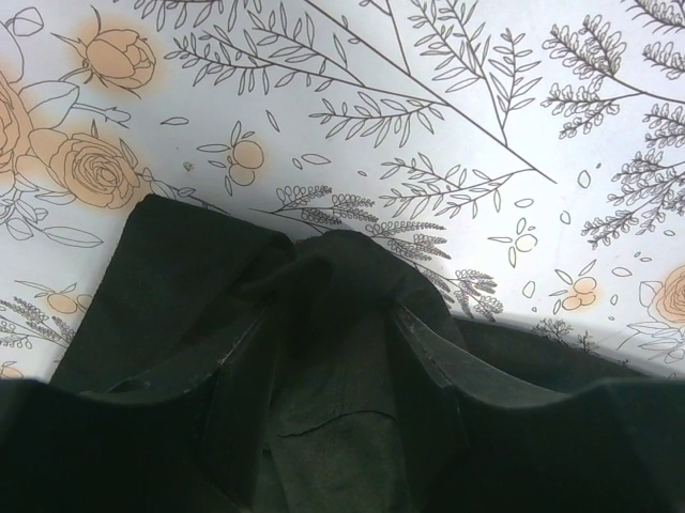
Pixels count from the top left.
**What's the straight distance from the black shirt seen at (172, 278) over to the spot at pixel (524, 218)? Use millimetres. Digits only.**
128

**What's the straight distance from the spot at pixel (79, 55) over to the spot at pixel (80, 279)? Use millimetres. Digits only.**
86

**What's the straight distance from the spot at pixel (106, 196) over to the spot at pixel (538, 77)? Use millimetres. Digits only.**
145

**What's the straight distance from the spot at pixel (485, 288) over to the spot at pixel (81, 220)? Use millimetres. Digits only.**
156

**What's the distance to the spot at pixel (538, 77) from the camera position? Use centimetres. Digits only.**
12.3

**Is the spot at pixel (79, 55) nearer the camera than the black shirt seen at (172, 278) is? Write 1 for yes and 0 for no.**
1

